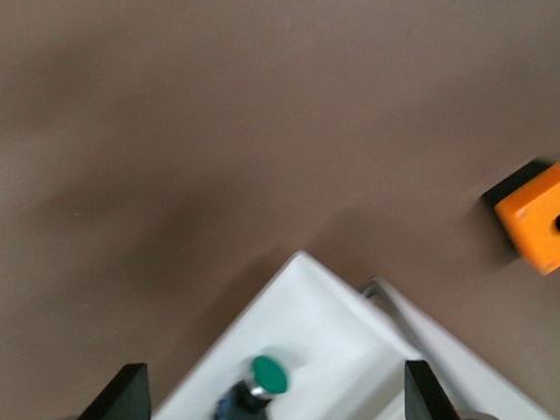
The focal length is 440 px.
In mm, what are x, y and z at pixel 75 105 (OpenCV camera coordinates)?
(-180, -93, 393)

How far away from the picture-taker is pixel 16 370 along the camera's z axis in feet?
1.524

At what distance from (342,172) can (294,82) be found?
97 mm

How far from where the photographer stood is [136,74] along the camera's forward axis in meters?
0.389

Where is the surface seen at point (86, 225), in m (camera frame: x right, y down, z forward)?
(-0.183, 0.014, 0.424)

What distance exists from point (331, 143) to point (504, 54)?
0.611ft

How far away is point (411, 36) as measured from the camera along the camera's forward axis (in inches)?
15.45

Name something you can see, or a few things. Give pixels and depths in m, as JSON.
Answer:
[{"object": "white tray", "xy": [314, 332], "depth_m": 0.398}, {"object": "button", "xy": [253, 390], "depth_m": 0.360}]

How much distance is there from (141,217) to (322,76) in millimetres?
217

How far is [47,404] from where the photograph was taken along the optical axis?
47.9 centimetres

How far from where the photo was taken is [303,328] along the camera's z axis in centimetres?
39.6

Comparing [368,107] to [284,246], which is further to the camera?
[284,246]

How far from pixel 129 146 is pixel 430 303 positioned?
0.352 meters

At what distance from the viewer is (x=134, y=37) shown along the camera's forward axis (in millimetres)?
381

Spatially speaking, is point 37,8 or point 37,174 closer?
point 37,8

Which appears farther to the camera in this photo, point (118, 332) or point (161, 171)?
point (118, 332)

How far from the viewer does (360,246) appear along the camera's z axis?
450 mm

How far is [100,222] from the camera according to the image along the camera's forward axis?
424 millimetres
